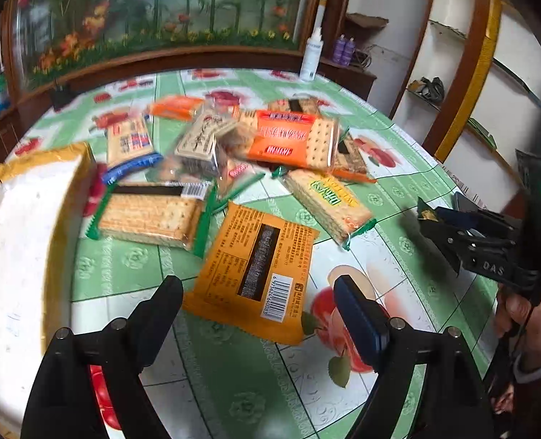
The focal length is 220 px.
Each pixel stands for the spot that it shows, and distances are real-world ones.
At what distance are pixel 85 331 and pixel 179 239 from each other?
0.334 feet

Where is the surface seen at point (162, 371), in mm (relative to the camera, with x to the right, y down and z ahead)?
(-65, 94, 101)

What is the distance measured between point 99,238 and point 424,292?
0.30 m

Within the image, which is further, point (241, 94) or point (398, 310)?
point (241, 94)

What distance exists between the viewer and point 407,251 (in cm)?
20.0

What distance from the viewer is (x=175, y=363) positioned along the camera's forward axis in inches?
4.21

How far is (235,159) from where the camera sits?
220 mm

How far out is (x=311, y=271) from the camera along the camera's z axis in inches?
6.61

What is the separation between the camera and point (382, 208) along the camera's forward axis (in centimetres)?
23.4

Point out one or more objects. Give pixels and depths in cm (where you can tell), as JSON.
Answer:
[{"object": "orange snack pack", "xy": [254, 266], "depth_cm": 14.2}, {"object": "green-wrapped cracker pack", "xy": [150, 216], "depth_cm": 13.9}, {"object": "yellow-rimmed white tray", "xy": [20, 226]}]

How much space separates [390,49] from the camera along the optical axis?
106.6 cm

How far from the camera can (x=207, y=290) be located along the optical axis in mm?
128

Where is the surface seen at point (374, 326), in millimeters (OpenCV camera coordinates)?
(40, 41, 71)

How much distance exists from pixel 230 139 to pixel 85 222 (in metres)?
0.16

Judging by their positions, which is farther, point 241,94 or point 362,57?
point 362,57

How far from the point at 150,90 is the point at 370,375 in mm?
558

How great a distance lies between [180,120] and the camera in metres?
0.28

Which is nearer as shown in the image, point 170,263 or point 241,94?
point 170,263
